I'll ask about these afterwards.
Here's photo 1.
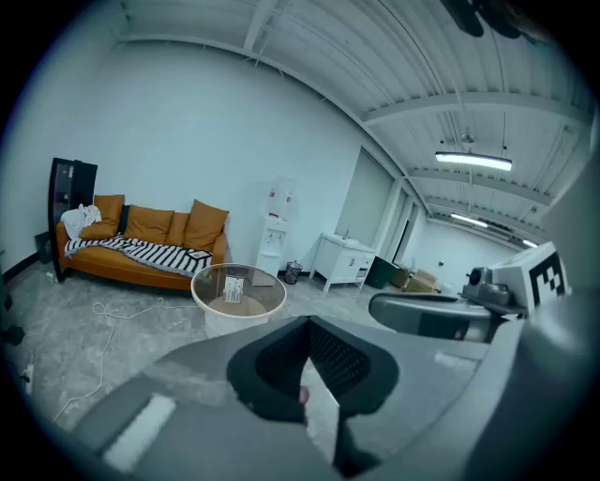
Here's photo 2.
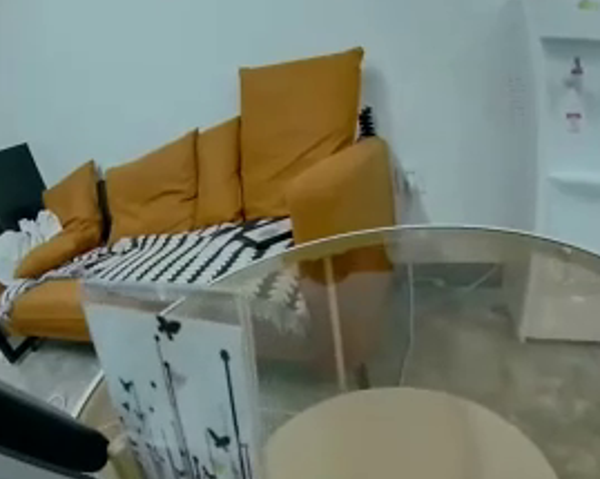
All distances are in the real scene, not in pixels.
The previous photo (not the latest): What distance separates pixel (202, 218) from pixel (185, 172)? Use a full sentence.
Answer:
Measured in 3D, the distance from pixel (202, 218) to pixel (185, 172) is 52 centimeters.
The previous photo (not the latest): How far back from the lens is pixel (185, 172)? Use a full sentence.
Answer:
Relative to the camera, pixel (185, 172) sits at a depth of 110 centimeters.
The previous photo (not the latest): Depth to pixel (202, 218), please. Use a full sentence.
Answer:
Pixel (202, 218) is at a depth of 123 centimeters.
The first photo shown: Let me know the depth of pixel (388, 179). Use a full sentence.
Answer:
From the lens, pixel (388, 179) is about 275 centimeters away.
